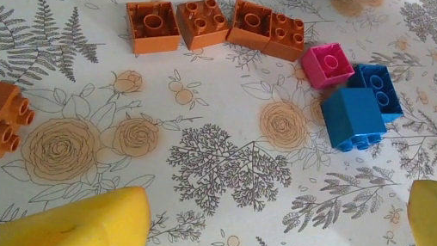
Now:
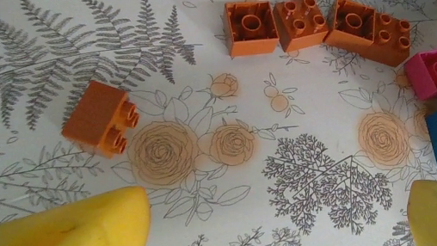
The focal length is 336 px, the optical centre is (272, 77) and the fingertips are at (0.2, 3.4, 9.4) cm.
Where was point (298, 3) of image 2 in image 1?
[199, 4]
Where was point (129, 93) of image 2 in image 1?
[24, 92]
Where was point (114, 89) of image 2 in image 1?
[3, 84]
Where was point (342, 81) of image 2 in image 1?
[245, 75]
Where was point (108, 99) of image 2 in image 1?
out of view
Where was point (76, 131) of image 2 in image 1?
out of view
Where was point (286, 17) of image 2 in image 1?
[189, 17]
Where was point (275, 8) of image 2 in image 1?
[178, 9]
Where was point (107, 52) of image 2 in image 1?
out of view
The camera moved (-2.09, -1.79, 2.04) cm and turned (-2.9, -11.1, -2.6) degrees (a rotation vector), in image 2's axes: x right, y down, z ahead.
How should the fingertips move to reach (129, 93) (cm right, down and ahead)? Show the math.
Same point in image 1: (24, 92)
Lens distortion: small
Corrected for the turn = (24, 92) rotated by (2.9, 11.1, 2.6) degrees = (113, 66)
Parallax in y = 66 - 93 = -27 px
Pixels from centre = 66 - 77 = -11 px
Depth = (focal length * move down - pixels from centre * move ahead) / parallax = (336 * (-1.79) - (-11) * 2.04) / (-27) = (-601.44 - (-22.44)) / (-27) = -579 / (-27) = 21.4 cm
Right of the camera = (x - centre x) * depth / focal length = (129 - 272) * 21.4 / 336 = -9.1 cm
Down from the camera = (y - centre y) * depth / focal length = (93 - 77) * 21.4 / 336 = 1.0 cm
Offset = (right, down, depth) - fingertips = (-9.1, 1.0, 21.4) - (0.2, 3.4, 9.4) = (-9.3, -2.4, 12.0) cm
Would closing now pinch that exact spot? no
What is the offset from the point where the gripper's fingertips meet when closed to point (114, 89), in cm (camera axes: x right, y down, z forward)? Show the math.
Same point in image 1: (3, 84)
Lens distortion: small
Corrected for the turn = (3, 84) rotated by (2.9, 11.1, 2.6) degrees = (97, 58)
Parallax in y = 58 - 89 = -31 px
Pixels from centre = 58 - 77 = -19 px
Depth = (focal length * move down - pixels from centre * move ahead) / parallax = (336 * (-1.79) - (-19) * 2.04) / (-31) = (-601.44 - (-38.76)) / (-31) = -562.68 / (-31) = 18.2 cm
Right of the camera = (x - centre x) * depth / focal length = (114 - 272) * 18.2 / 336 = -8.6 cm
Down from the camera = (y - centre y) * depth / focal length = (89 - 77) * 18.2 / 336 = 0.6 cm
Offset = (right, down, depth) - fingertips = (-8.6, 0.6, 18.2) - (0.2, 3.4, 9.4) = (-8.8, -2.8, 8.8) cm
Would closing now pinch that exact spot? no
